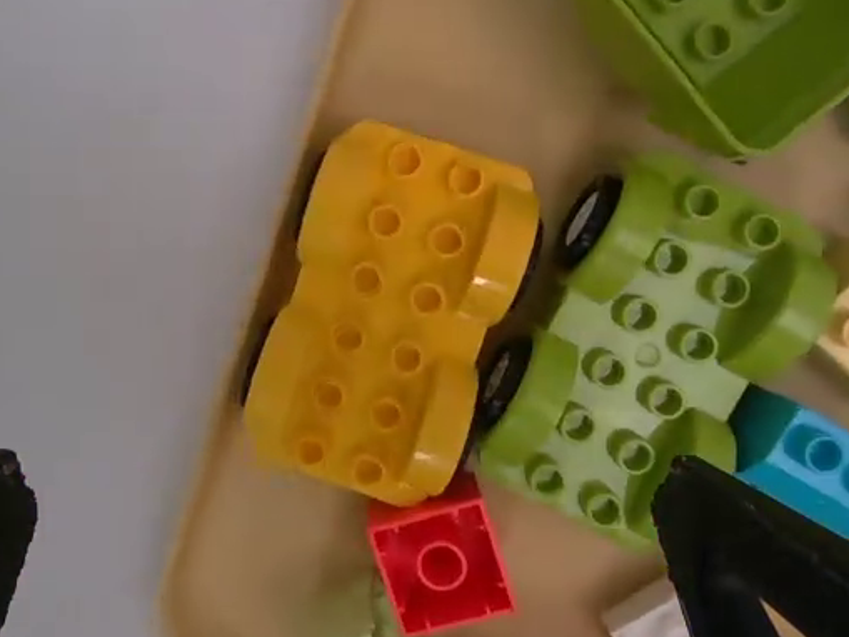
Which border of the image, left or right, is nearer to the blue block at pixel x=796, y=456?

right

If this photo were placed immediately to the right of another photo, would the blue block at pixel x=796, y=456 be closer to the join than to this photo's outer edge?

no

